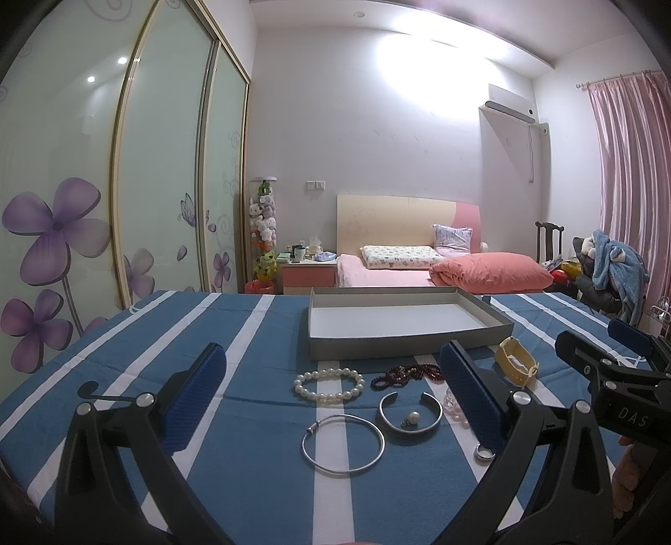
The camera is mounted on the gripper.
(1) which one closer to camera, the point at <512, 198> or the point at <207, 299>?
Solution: The point at <207, 299>
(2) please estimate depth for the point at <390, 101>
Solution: 7 ft
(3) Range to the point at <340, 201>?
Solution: 7 ft
